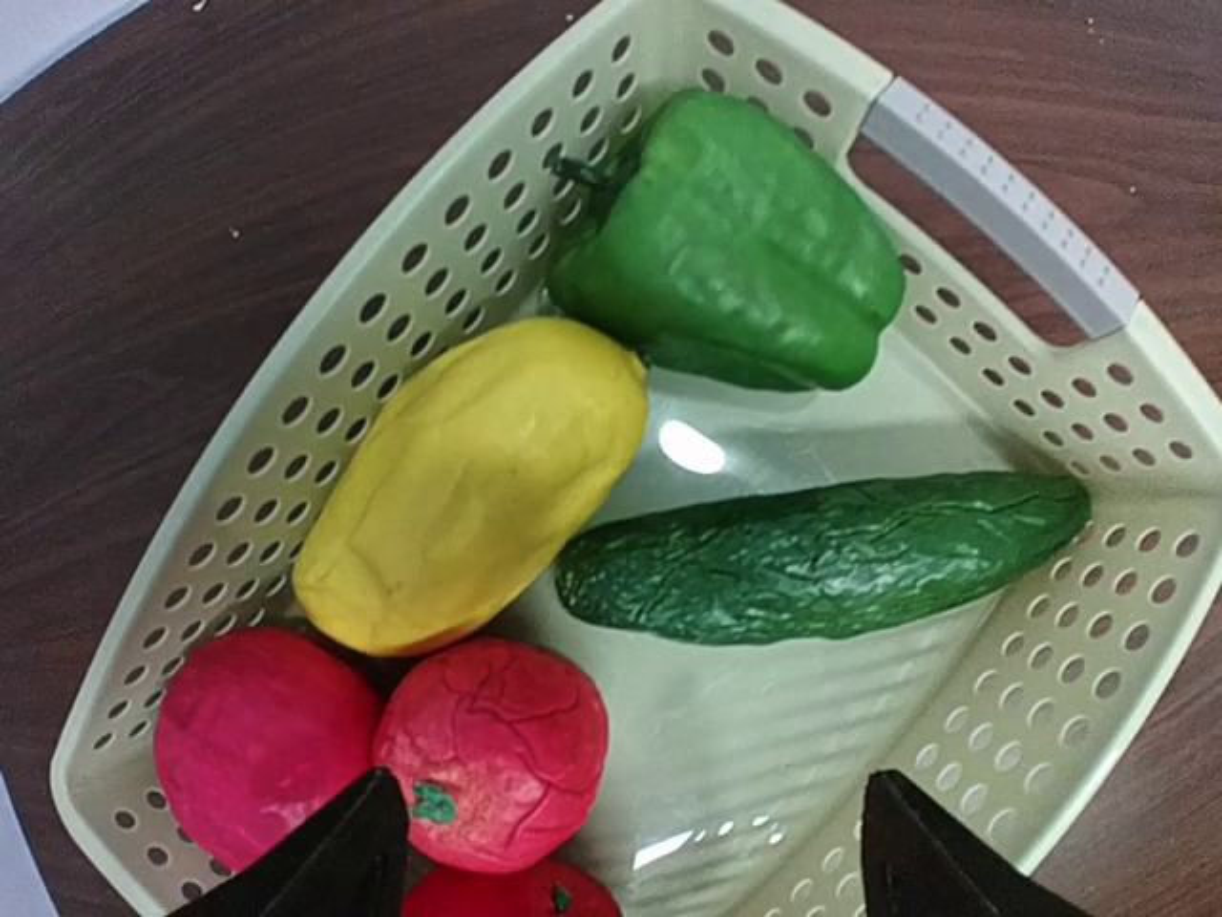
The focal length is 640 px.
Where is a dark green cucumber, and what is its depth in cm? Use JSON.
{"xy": [821, 554], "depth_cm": 15.6}
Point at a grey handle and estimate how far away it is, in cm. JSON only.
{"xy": [1003, 180], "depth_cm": 11.8}
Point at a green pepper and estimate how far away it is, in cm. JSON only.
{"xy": [736, 239], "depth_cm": 13.5}
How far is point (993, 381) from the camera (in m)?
0.175
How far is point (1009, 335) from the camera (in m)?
0.153
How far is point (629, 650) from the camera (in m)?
0.196
